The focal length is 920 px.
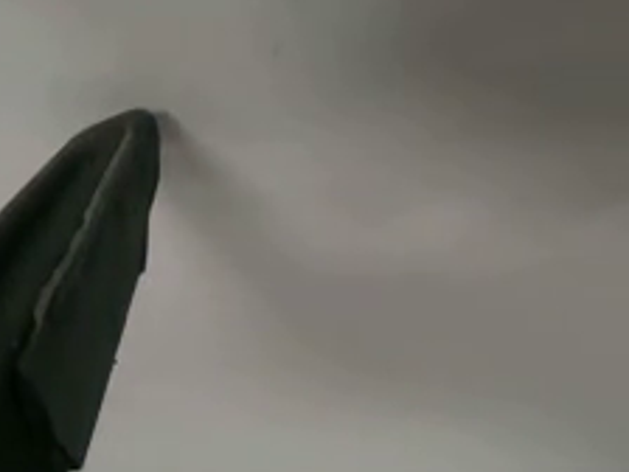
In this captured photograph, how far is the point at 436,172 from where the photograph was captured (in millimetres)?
171

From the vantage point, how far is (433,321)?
0.23 meters

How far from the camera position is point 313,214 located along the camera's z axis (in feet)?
0.60

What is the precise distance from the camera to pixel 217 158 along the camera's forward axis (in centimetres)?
17.0

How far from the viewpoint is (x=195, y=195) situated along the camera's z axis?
179 millimetres

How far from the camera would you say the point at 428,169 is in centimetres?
17.1

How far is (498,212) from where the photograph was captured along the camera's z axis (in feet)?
0.60

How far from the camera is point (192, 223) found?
0.19m

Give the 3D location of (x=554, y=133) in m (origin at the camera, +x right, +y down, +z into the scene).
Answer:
(0.043, -0.018, 0.158)

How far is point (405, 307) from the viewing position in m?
0.22

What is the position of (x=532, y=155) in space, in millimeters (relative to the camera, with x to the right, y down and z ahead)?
(40, -15, 165)

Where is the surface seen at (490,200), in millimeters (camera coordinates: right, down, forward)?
(35, -7, 180)
